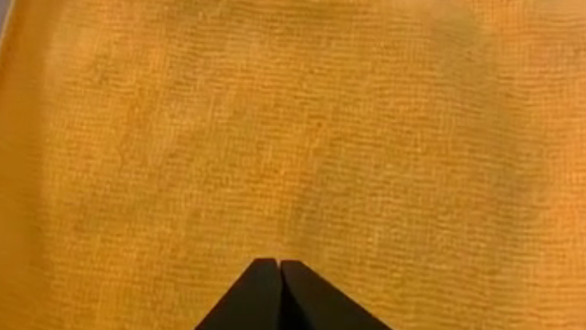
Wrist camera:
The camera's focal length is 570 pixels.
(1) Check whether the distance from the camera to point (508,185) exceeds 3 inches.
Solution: Yes.
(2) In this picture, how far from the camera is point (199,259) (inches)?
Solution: 5.9
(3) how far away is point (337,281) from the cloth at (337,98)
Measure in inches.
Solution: 2.1
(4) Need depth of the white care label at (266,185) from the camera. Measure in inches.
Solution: Not visible.
